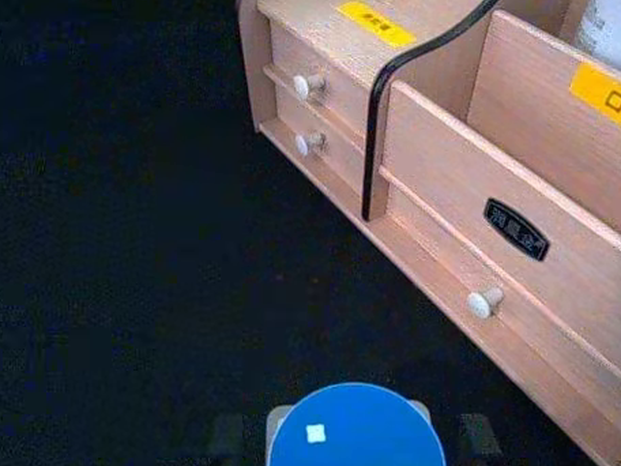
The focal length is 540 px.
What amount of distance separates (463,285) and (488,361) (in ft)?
0.12

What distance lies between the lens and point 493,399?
229 millimetres

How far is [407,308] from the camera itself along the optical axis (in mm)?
262

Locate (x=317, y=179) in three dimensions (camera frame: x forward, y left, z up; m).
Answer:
(0.316, -0.005, 0.031)

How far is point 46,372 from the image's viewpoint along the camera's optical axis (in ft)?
0.80

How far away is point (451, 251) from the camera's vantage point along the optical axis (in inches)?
9.90

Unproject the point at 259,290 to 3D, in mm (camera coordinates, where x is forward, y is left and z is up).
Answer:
(271, 26, -30)

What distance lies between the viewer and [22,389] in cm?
23.8

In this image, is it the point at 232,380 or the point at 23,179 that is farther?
the point at 23,179

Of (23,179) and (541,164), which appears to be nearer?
(541,164)

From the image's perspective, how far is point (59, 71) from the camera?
0.41 metres

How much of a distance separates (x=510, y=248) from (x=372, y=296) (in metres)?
0.08

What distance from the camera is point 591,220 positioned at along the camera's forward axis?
0.17 m

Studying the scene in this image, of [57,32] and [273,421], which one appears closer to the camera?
[273,421]

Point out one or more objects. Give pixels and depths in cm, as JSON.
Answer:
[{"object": "watermelon frost", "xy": [357, 465], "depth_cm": 15.6}]

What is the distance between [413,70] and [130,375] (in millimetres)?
184

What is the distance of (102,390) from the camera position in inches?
9.33

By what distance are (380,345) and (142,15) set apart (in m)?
0.36
